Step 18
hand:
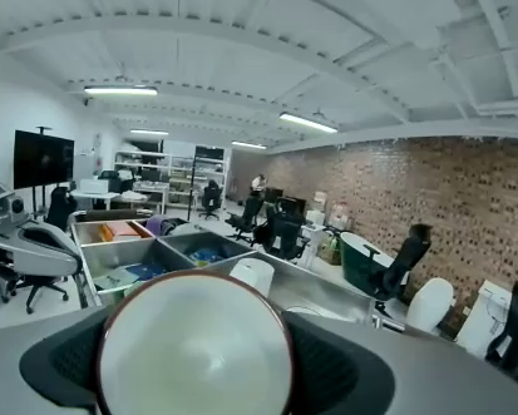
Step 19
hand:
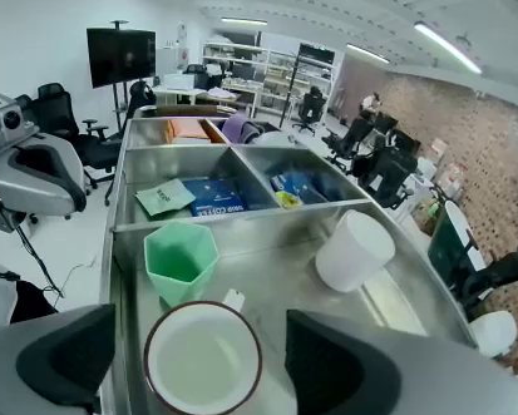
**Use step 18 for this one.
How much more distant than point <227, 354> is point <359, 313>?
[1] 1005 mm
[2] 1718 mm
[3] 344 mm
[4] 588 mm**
3

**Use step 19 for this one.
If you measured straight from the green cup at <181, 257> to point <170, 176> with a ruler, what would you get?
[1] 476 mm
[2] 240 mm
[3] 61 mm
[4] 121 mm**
2

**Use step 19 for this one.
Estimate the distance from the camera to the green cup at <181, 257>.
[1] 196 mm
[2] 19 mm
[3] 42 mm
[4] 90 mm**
1

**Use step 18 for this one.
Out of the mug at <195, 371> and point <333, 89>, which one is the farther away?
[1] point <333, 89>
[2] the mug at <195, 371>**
1

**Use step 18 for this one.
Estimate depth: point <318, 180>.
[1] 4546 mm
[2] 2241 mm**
1

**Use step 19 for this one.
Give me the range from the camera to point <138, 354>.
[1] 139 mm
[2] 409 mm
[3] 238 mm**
1

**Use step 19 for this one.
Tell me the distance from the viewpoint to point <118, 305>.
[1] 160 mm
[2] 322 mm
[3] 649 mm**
1

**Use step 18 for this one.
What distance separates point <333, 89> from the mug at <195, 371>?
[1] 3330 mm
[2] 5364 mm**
1

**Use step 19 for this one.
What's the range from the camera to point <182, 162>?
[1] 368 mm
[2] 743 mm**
1

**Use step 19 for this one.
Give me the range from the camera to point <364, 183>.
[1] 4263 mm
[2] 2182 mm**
2

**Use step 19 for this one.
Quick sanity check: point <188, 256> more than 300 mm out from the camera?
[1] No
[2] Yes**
1

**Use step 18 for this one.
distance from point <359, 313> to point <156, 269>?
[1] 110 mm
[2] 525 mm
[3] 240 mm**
2

